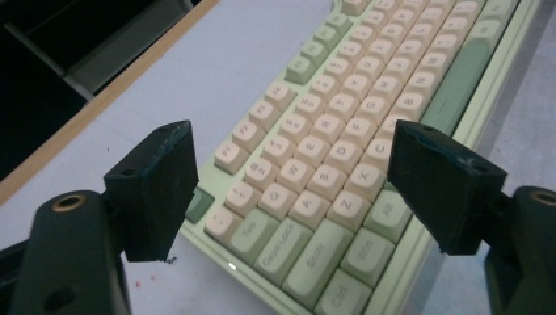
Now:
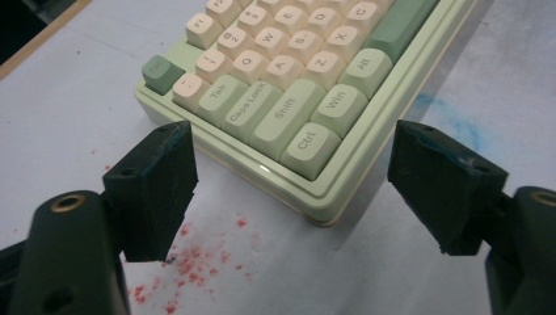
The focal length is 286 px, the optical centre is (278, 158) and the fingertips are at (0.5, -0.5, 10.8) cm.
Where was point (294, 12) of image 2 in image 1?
[316, 143]
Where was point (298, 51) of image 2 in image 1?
[324, 189]
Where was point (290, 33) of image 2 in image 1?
[314, 165]
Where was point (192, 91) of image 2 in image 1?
[224, 227]
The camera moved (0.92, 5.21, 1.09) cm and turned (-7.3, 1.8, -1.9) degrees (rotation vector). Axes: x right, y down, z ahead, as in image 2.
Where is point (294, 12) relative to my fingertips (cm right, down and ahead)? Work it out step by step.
Same point in image 1: (316, 143)
Lens distortion: small
Without the rotation = (316, 143) rotated by (7.3, -1.8, 1.9) degrees = (308, 107)
Disparity in y = 107 - 12 = 95 px
Pixels from centre = 107 - 158 = -51 px
Depth = (focal length * move down - pixels from centre * move ahead) / disparity = (286 * 5.21 - (-51) * 1.09) / 95 = (1490.06 - (-55.59)) / 95 = 1545.65 / 95 = 16.3 cm
Right of the camera = (x - centre x) * depth / focal length = (294 - 278) * 16.3 / 286 = 0.9 cm
Down from the camera = (y - centre y) * depth / focal length = (12 - 158) * 16.3 / 286 = -8.3 cm
From the fingertips = (right, down, depth) - fingertips = (0.9, -8.3, 16.3) - (0.5, -0.5, 10.8) = (0.4, -7.8, 5.5) cm
Would the fingertips close on that exact spot? no
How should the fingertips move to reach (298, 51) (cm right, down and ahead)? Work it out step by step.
Same point in image 1: (324, 189)
Lens distortion: small
Without the rotation = (324, 189) rotated by (7.3, -1.8, 1.9) degrees = (314, 154)
Disparity in y = 154 - 51 = 103 px
Pixels from centre = 154 - 158 = -4 px
Depth = (focal length * move down - pixels from centre * move ahead) / disparity = (286 * 5.21 - (-4) * 1.09) / 103 = (1490.06 - (-4.36)) / 103 = 1494.42 / 103 = 14.5 cm
Right of the camera = (x - centre x) * depth / focal length = (298 - 278) * 14.5 / 286 = 1.0 cm
Down from the camera = (y - centre y) * depth / focal length = (51 - 158) * 14.5 / 286 = -5.4 cm
From the fingertips = (right, down, depth) - fingertips = (1.0, -5.4, 14.5) - (0.5, -0.5, 10.8) = (0.5, -4.9, 3.7) cm
Would the fingertips close on that exact spot? no
